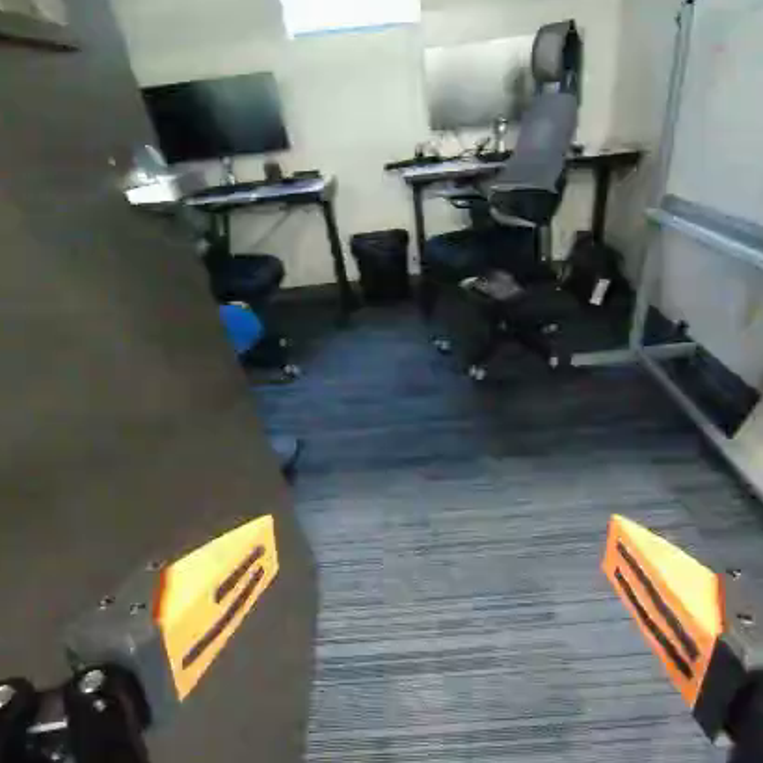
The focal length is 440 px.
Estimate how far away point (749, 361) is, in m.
1.618
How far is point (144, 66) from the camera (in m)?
2.379
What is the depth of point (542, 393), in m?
1.910
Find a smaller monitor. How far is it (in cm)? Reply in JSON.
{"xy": [224, 116], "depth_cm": 243.4}
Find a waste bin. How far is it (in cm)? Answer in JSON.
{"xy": [382, 252], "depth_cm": 276.9}
